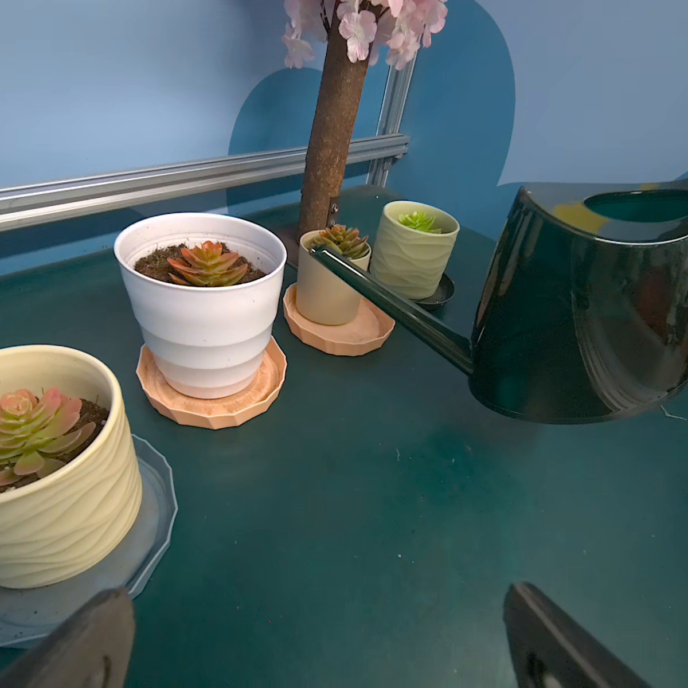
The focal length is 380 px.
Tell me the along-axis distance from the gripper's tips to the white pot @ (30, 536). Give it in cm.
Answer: 7.0 centimeters.
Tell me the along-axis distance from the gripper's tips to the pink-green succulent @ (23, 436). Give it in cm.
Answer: 10.6 centimeters.
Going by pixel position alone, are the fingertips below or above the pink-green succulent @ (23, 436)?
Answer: Below.
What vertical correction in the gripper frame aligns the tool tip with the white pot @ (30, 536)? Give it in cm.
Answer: 6.5 centimeters down.
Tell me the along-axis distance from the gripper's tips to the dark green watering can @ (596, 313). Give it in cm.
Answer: 15.9 centimeters.
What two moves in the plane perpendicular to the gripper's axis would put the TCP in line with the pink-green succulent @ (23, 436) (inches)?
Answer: 6.3 inches to the left, then 1.4 inches down.
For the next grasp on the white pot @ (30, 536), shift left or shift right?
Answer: Left.
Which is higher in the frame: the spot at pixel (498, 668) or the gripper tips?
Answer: The gripper tips.
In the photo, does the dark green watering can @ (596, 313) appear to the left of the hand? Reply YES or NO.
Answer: NO.
